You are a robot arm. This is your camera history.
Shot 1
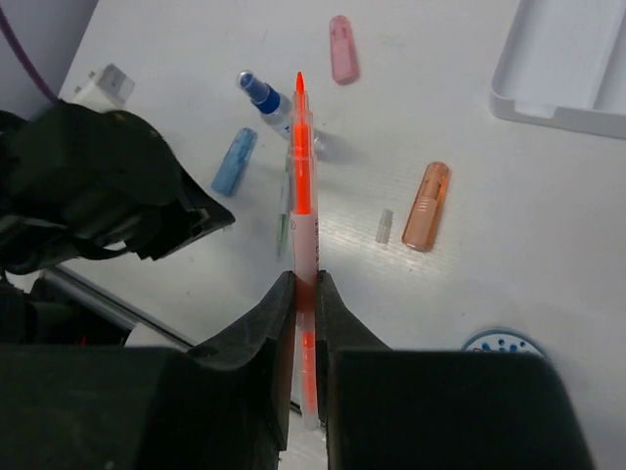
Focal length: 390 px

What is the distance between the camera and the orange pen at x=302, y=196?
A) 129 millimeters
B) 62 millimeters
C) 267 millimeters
A
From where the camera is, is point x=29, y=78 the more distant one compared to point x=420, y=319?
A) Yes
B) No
A
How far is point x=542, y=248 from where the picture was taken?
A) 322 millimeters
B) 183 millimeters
A
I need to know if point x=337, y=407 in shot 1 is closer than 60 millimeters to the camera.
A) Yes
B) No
A
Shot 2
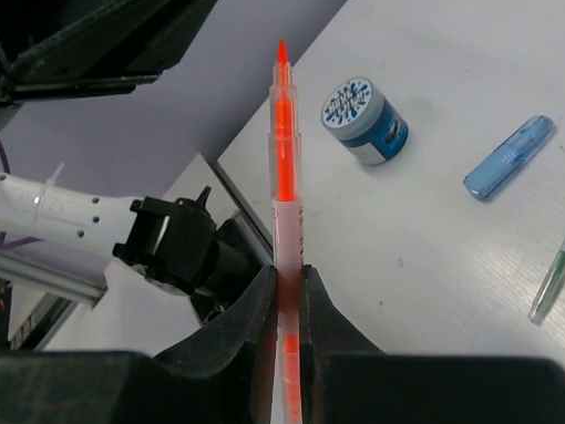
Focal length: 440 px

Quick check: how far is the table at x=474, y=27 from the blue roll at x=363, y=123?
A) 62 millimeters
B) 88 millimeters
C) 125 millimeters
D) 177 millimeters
D
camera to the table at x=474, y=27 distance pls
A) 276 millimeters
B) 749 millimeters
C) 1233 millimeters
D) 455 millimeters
D
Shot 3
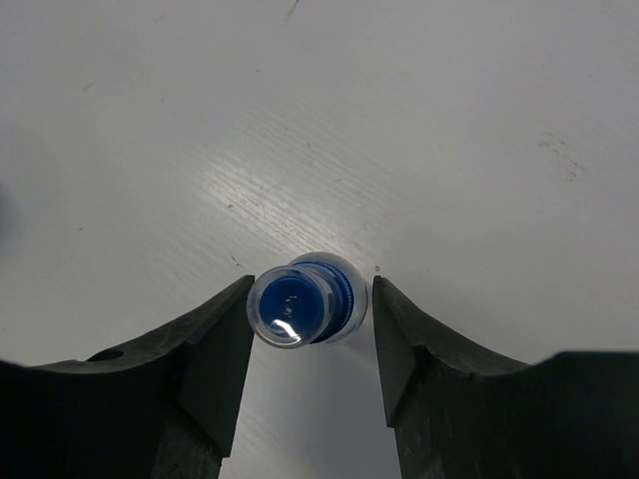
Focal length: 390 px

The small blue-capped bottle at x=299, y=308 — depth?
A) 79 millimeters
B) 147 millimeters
A
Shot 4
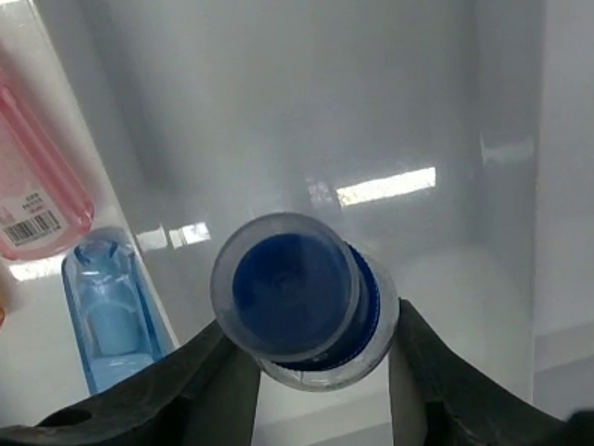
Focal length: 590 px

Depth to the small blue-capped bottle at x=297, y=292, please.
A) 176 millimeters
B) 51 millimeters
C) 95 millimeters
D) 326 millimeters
C
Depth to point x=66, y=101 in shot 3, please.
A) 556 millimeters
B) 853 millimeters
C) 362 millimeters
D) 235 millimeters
D
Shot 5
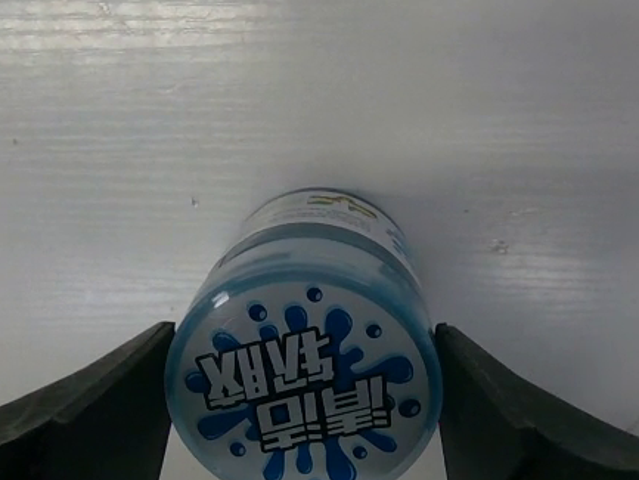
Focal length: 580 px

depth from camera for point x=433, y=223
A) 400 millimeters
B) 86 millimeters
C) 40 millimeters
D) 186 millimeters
D
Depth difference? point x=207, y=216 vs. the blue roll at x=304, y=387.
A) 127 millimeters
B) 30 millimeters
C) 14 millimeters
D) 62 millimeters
D
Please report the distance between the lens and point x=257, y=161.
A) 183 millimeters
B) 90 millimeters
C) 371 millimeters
A
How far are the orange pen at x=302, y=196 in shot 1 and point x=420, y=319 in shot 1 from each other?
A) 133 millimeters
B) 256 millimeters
B
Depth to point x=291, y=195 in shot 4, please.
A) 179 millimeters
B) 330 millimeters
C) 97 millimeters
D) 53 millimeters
A
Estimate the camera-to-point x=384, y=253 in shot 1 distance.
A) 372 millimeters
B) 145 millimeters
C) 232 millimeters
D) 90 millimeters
A
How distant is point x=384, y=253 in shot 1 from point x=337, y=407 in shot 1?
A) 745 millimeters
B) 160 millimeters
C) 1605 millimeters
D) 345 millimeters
D
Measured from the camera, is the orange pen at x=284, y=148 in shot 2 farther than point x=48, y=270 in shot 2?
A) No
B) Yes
A
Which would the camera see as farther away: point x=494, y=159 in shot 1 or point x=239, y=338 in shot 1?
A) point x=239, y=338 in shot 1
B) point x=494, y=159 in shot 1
B
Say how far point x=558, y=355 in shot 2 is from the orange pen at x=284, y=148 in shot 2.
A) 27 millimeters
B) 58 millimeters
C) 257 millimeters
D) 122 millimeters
C
